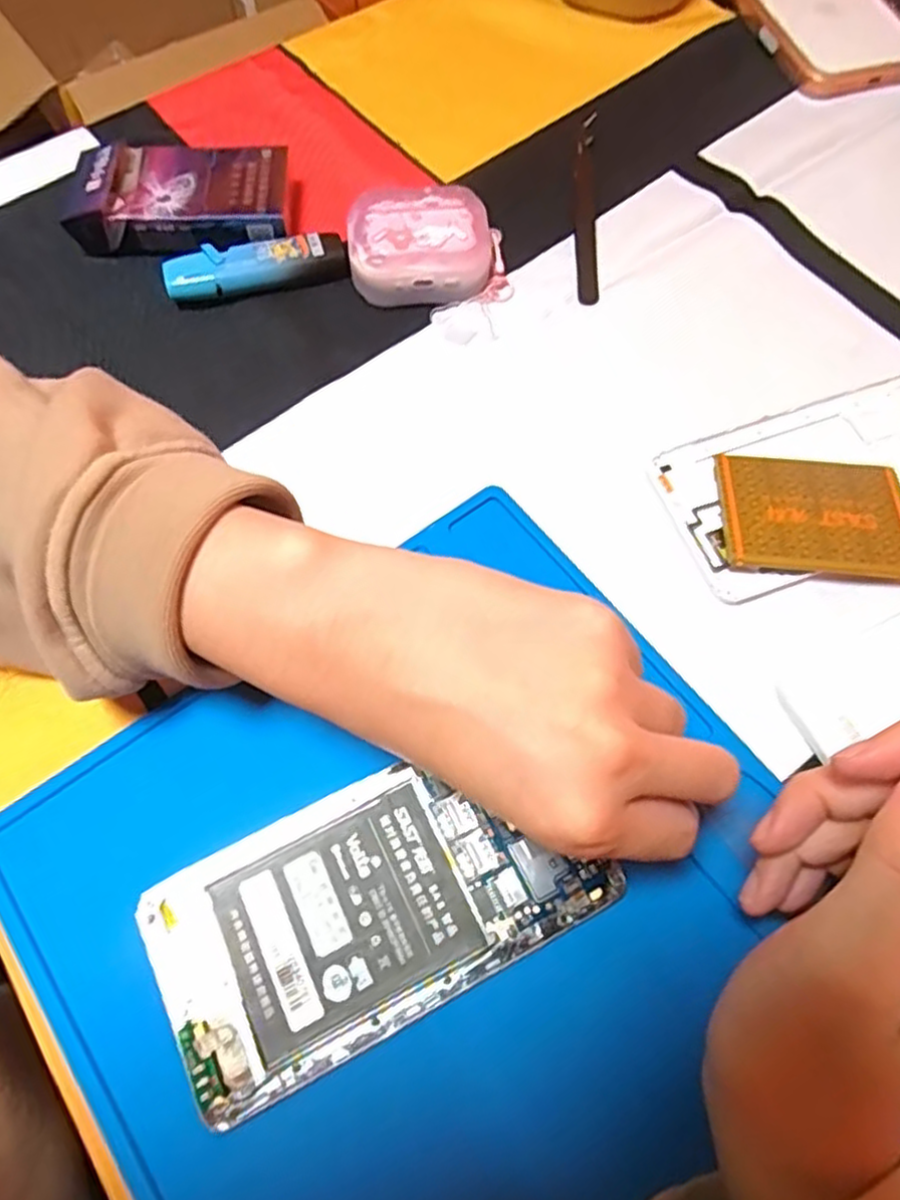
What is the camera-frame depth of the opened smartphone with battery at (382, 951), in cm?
22.6
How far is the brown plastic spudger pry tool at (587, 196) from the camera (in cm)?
35.5
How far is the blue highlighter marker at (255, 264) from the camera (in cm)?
33.5
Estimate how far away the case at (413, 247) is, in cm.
33.2
